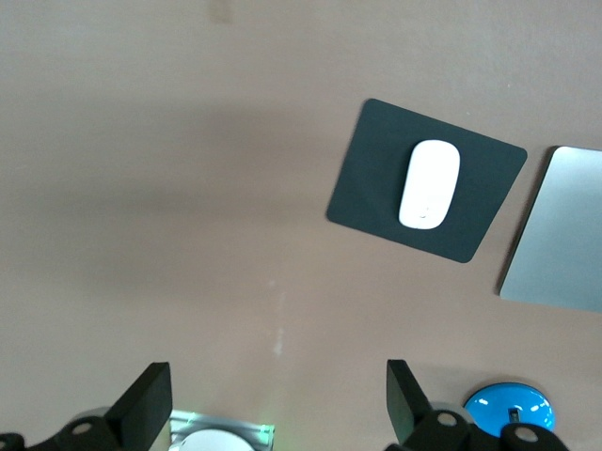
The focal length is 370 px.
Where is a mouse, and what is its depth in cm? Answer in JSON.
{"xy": [434, 169], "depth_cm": 42.2}
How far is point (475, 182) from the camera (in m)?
0.45
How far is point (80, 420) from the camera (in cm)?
10.6
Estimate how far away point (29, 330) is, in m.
0.61
